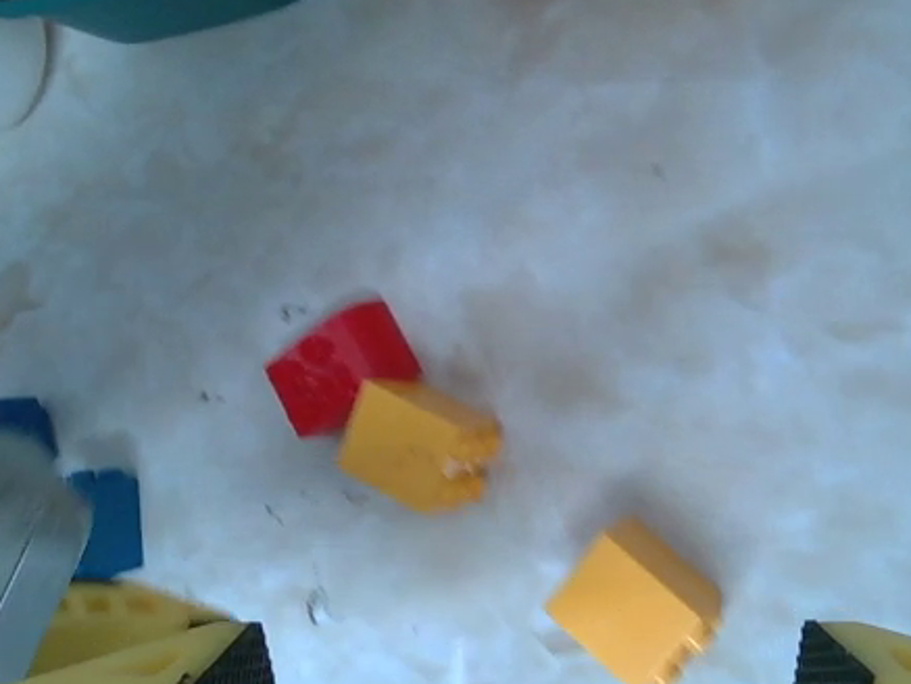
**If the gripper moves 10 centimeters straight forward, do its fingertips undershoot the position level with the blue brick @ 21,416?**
Yep

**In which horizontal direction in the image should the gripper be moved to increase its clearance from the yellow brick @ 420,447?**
Right

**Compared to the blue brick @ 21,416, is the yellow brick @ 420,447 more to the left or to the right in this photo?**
Right

